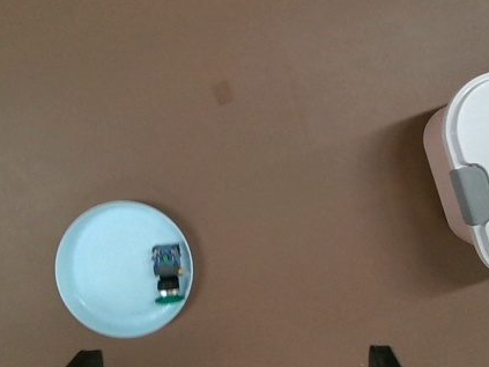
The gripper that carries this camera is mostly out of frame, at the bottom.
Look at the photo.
Q1. how far left-right is the toy figurine at x=168, y=271 relative to the hand
A1. It's 121 mm left.

Q2. Along the approach vector, what's the offset from the TCP to the toy figurine at x=168, y=271?
A2. 422 mm ahead.

